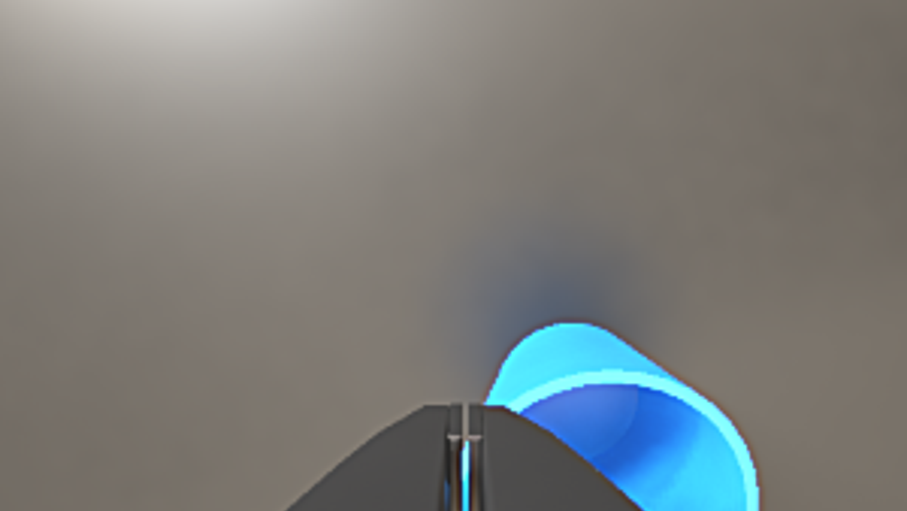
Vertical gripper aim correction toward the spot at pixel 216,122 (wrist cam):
Up.
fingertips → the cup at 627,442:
0.174 m.
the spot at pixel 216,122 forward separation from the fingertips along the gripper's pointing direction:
0.171 m.
